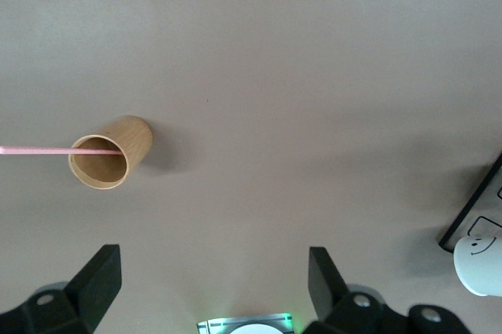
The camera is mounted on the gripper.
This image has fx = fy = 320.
**Question:** Before approaching the tan-brown holder at [129, 135], how far must I move horizontally and vertically to be lined up? (Unit: cm)
**Answer:** 14.7 centimetres to the left; 2.6 centimetres up

**Question:** What's the approach distance from the fingertips to the tan-brown holder at [129, 135]? (Unit: cm)
**Answer:** 31.3 centimetres

